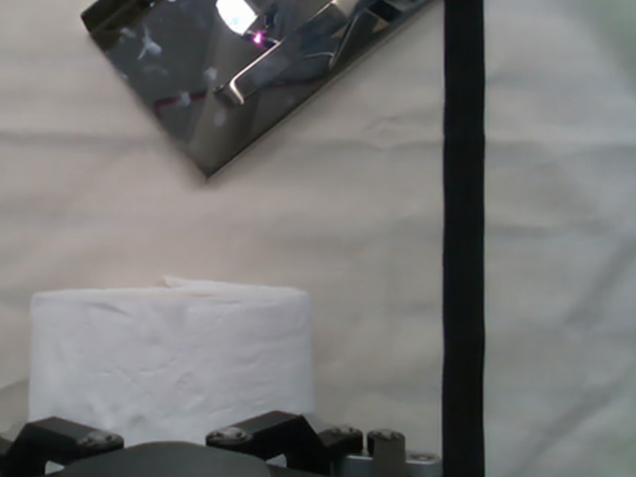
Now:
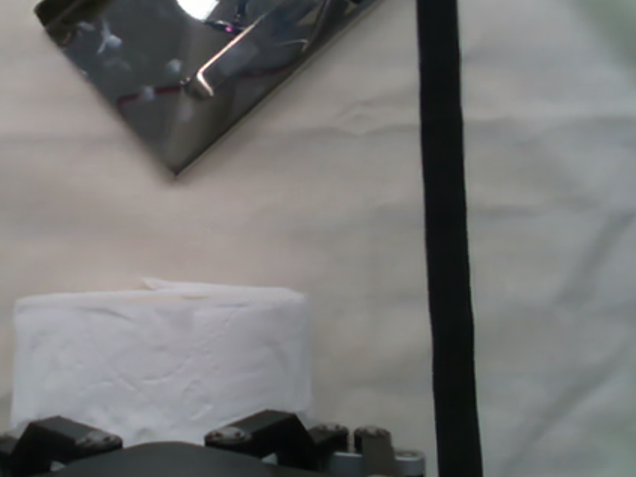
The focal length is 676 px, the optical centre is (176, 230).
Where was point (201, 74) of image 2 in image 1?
[234, 82]
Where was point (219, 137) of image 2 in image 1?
[249, 144]
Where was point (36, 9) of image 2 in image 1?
[83, 15]
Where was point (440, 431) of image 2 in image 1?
[446, 439]
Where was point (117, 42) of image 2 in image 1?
[157, 49]
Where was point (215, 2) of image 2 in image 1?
[254, 16]
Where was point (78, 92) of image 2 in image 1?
[117, 94]
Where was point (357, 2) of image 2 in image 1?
[388, 20]
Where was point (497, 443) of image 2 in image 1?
[501, 454]
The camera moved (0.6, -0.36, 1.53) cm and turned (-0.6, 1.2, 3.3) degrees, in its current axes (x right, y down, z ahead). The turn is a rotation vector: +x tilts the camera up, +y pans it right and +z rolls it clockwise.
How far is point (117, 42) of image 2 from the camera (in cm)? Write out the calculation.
Match in image 1: (157, 49)
Lens distortion: small
With the camera's turn undone = (157, 49) rotated by (0.6, -1.2, -3.3) degrees = (132, 43)
Shift in x = 132 − 117 = 15 px
Pixels from centre = 132 − 176 = -44 px
Depth = (focal length × move right − pixels from centre × move ahead) ÷ shift = (676 × 0.6 − (-44) × 1.53) ÷ 15 = (405.6 − (-67.32)) ÷ 15 = 472.92 ÷ 15 = 31.5 cm
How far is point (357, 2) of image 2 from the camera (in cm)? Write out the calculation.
Match in image 1: (388, 20)
Lens distortion: small
With the camera's turn undone = (388, 20) rotated by (0.6, -1.2, -3.3) degrees = (361, 2)
Shift in x = 361 − 357 = 4 px, too small to triangulate
Estimated depth ≈ 32.8 cm
